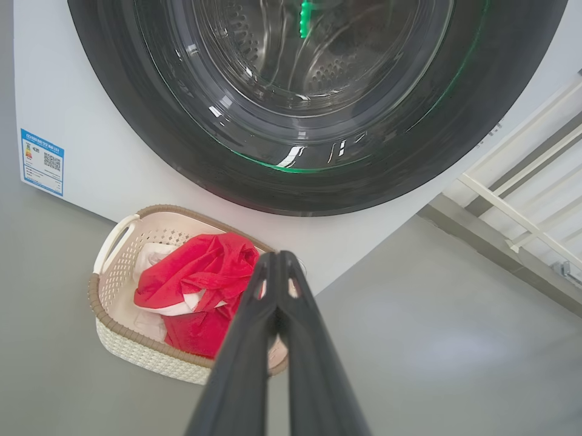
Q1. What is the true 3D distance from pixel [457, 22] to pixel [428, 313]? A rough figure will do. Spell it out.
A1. Ninety-three centimetres

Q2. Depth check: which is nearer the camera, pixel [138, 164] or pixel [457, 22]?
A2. Pixel [457, 22]

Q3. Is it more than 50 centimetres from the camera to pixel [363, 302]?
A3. Yes

